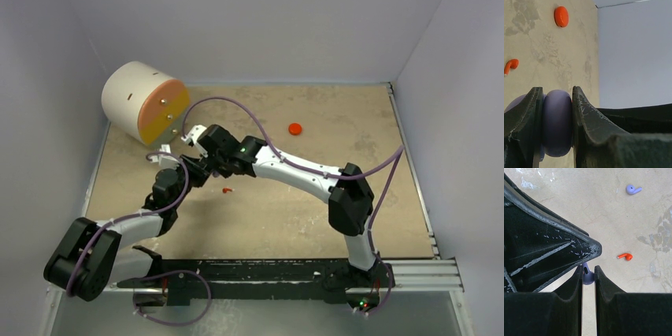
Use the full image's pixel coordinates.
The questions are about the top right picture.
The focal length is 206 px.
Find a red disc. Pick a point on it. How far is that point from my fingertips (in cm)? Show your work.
Where the fingertips would meet: at (557, 91), depth ≈ 14.8 cm
Red disc: at (561, 16), depth ≈ 46.8 cm
Forward = object depth - fingertip depth = 46.8 - 14.8 = 32.0 cm
Right of the fingertips ≈ -0.8 cm
Down from the fingertips ≈ -11.7 cm
Distance = sqrt(forward^2 + right^2 + down^2) = sqrt(32.0^2 + (-0.8)^2 + (-11.7)^2) = 34.1 cm
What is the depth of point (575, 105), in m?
0.10
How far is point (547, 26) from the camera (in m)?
0.44
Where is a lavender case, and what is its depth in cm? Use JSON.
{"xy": [557, 125], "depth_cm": 11.3}
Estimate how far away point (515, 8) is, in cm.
33.3
